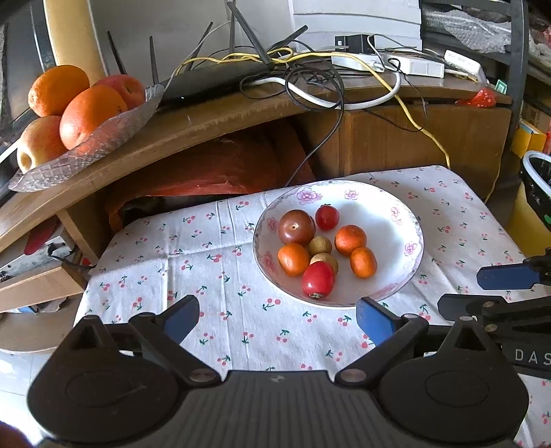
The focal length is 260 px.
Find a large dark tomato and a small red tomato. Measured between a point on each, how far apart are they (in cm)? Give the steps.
Large dark tomato: pixel (296, 227), depth ≈ 26.4 cm
Small red tomato: pixel (326, 217), depth ≈ 28.9 cm
Offset across the image ≈ 3.9 cm
Depth offset = 28.9 − 26.4 = 2.5 cm
Distance = √(offset across the image² + depth offset²) = √(3.9² + 2.5²) = 4.6 cm
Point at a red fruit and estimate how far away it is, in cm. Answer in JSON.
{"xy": [318, 279], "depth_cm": 21.9}
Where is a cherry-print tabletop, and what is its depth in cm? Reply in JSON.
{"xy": [214, 255], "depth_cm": 30.2}
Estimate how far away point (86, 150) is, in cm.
19.5
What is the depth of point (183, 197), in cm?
36.8
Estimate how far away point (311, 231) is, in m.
0.27
